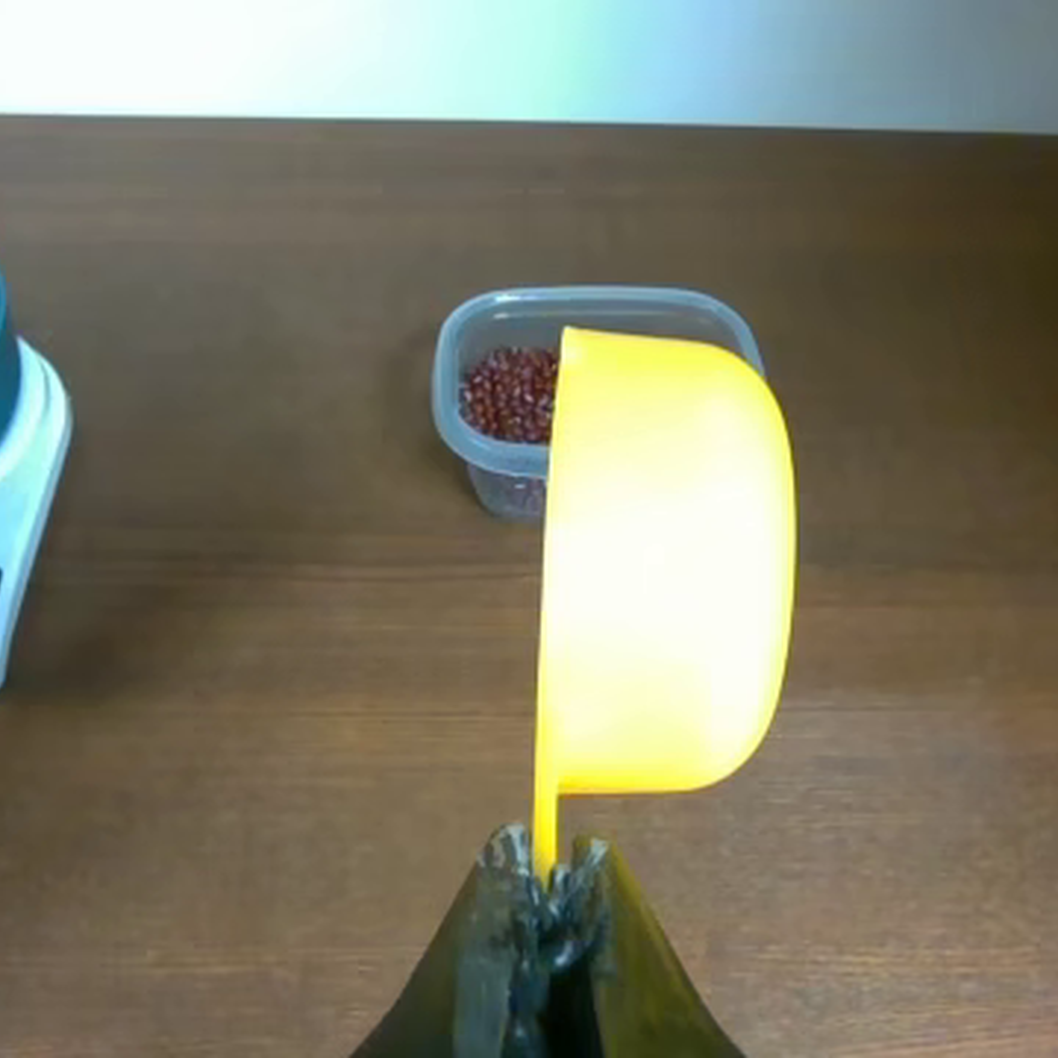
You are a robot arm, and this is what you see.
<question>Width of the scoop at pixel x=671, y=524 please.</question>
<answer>Somewhere near 27 millimeters.</answer>
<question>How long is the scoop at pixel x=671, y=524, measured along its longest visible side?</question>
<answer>Roughly 54 millimeters.</answer>
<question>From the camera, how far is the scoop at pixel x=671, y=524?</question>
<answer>Approximately 103 millimeters.</answer>
